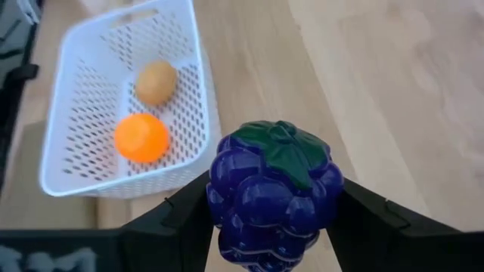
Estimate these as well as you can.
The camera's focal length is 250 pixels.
Operator: Poking the basket at 144,33 so it moves toward the image's vertical centre line: right or left side?
Robot: left
Operator: Would you be wrong to say the tan potato is in neither the centre nor the left of the picture?
Robot: yes
